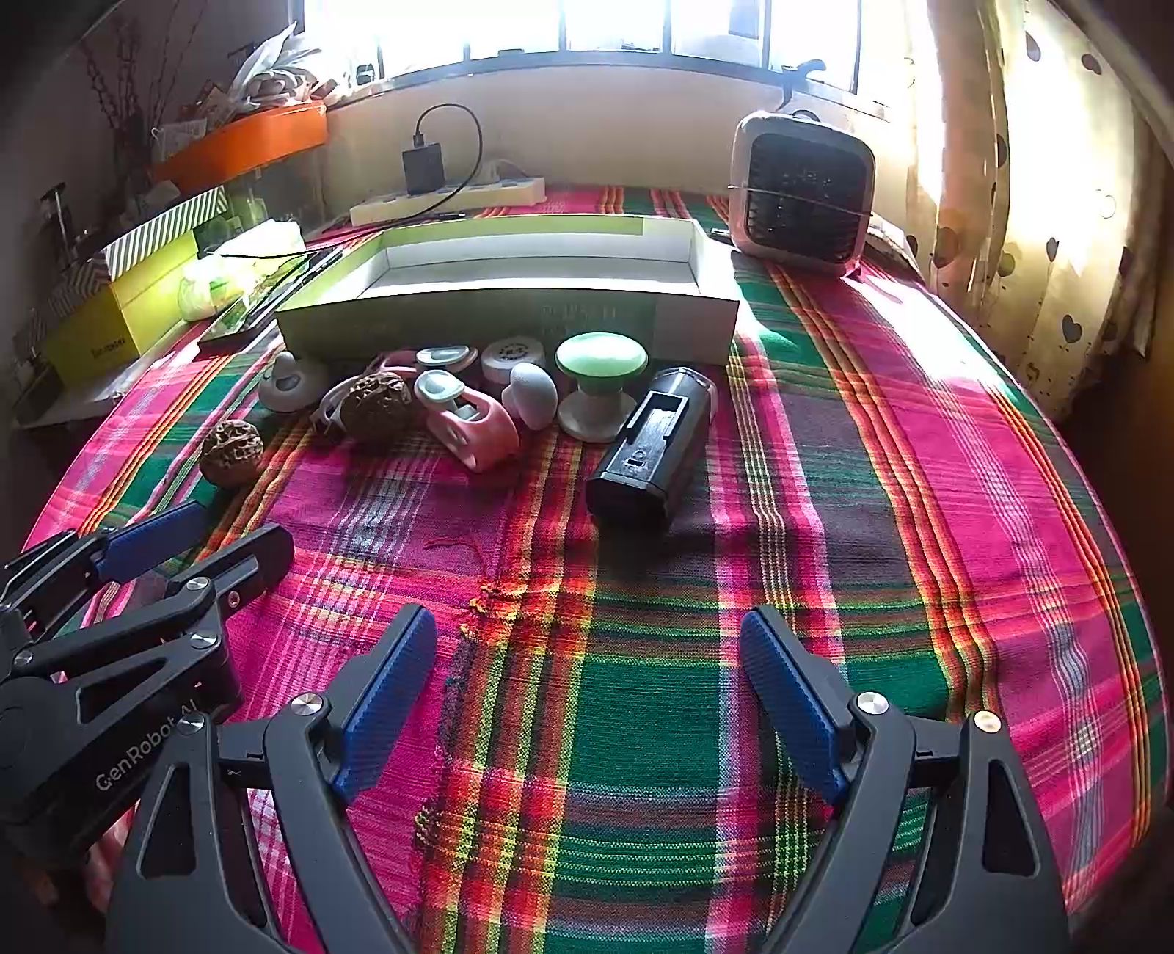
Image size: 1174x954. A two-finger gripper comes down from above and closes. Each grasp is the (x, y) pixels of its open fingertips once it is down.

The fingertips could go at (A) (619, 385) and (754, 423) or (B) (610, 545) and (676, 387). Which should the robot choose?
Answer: B

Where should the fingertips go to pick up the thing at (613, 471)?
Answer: [[547, 484], [741, 471]]

